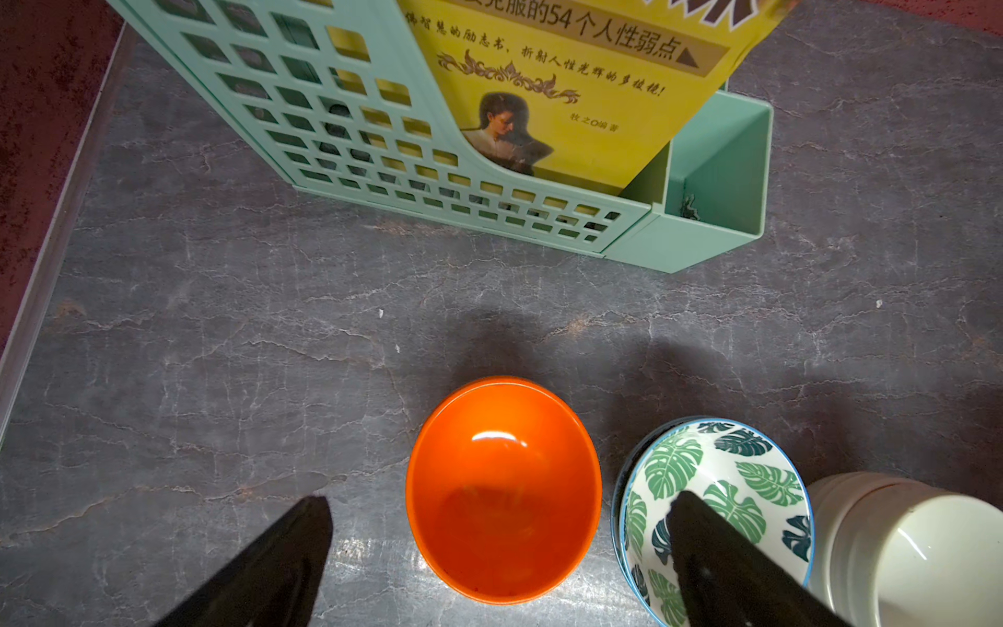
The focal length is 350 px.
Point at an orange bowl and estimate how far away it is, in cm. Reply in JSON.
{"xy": [503, 468], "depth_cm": 24.2}
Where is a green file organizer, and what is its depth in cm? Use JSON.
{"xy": [339, 112], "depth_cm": 18.2}
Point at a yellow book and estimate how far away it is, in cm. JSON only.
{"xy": [572, 85], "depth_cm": 15.4}
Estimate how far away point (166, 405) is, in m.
0.254
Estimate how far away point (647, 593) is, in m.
0.206
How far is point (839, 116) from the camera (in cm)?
32.6
